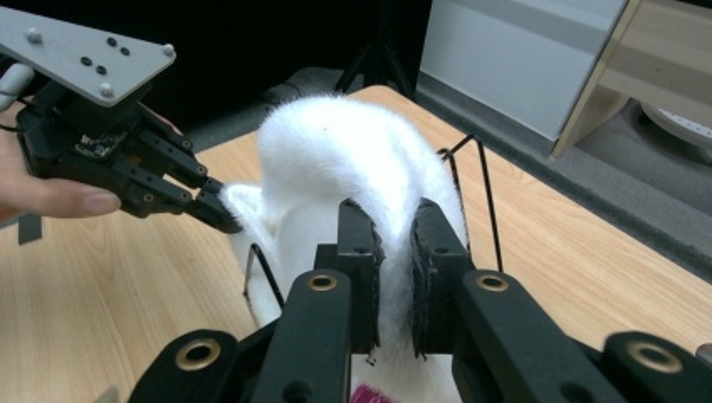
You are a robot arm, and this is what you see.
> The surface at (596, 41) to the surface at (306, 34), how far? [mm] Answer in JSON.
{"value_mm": 1050}
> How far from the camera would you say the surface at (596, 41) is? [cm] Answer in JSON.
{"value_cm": 112.5}
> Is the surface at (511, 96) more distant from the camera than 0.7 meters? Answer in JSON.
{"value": true}
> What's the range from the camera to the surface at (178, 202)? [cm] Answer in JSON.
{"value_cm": 23.4}
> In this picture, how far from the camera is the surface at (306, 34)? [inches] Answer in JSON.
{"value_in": 59.7}
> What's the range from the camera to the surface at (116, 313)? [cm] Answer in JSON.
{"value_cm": 33.4}
